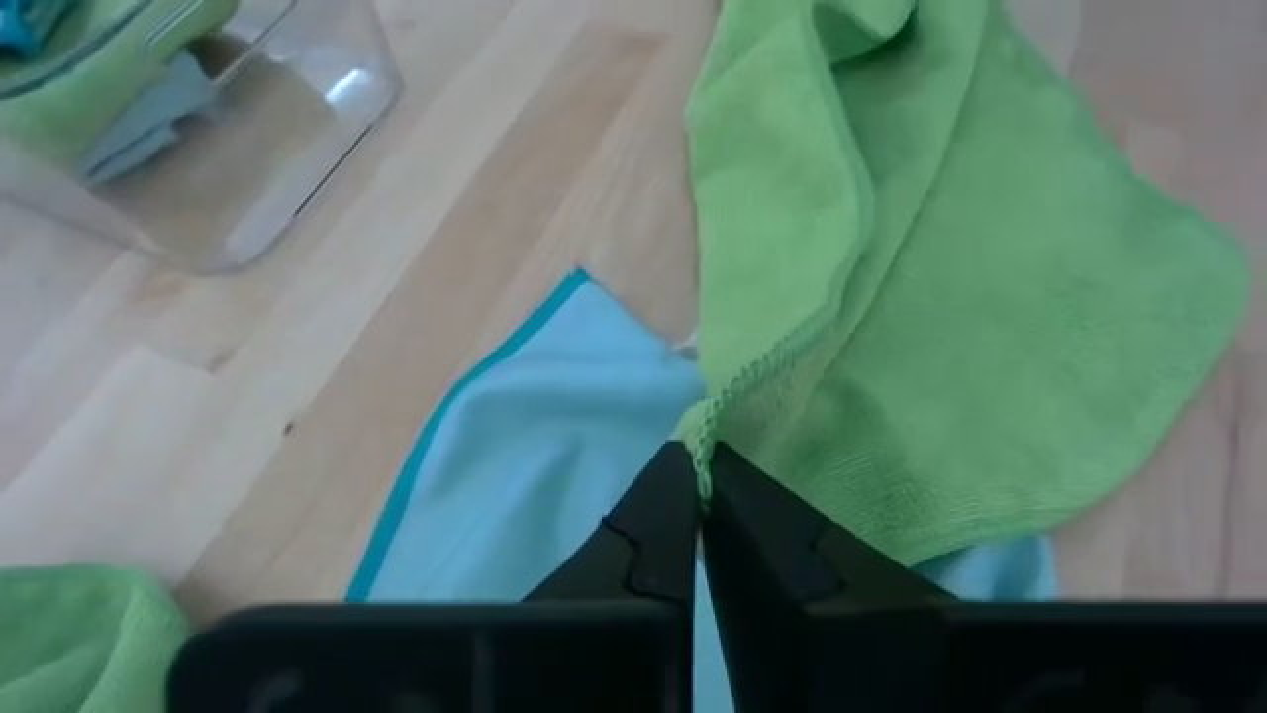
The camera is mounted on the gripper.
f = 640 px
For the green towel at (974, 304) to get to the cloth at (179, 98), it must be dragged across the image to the left.
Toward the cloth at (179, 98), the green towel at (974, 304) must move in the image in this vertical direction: up.
